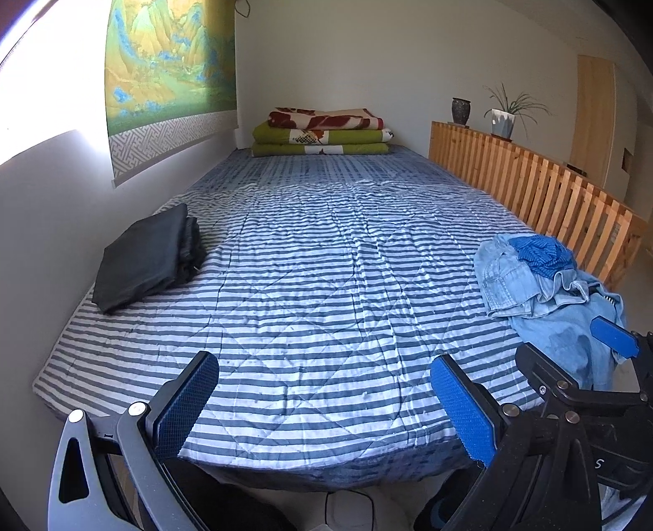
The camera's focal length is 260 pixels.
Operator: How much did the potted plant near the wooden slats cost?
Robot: I can't tell what the plant cost just from looking at it.
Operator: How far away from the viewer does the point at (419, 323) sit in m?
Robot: 0.397
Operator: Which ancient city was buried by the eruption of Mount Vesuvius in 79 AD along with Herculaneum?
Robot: Pompeii was buried by that eruption along with Herculaneum.
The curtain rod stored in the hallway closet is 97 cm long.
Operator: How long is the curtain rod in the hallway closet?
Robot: The curtain rod in the hallway closet is 97 cm long.
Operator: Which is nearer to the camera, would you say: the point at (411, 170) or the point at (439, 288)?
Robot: point at (439, 288)
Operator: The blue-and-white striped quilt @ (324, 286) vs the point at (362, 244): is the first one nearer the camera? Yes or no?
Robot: Yes
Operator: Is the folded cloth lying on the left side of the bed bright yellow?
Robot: No, the folded cloth on the left side of the bed is black or very dark grey.
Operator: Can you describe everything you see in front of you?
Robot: I see a large bed covered with a blue-and-white striped quilt, with a folded dark cloth on the left, denim clothing on the right and a stack of folded bedding at the far end. A wooden slatted partition runs along the right side with a dark vase and a potted plant on top, and a colourful landscape picture hangs on the left wall. Parts of two black grippers with blue pads show at the bottom of the view.
